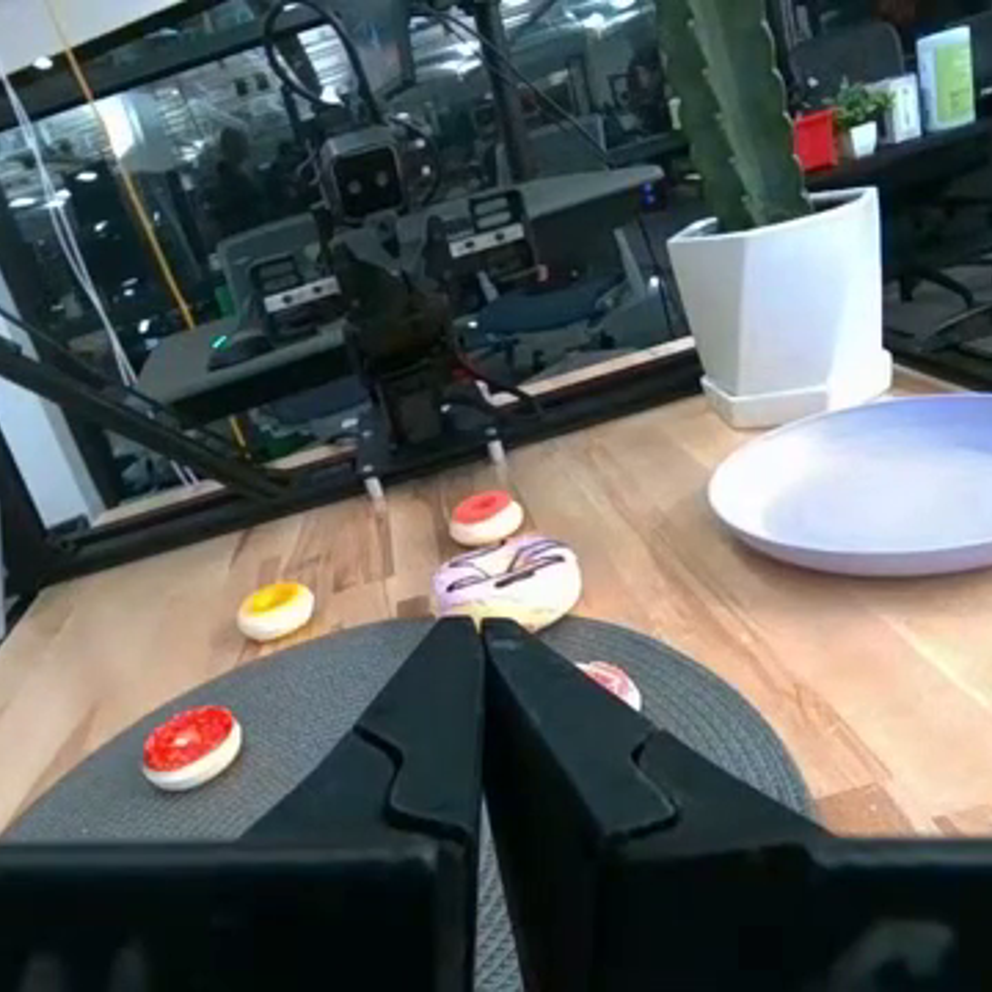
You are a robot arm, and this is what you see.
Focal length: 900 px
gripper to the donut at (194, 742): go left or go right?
Left, judging by the image.
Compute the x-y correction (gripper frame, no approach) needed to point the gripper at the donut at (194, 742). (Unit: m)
The gripper should go 0.111 m left and 0.205 m down.
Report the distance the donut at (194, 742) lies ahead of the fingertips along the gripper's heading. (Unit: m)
The donut at (194, 742): 0.267 m.
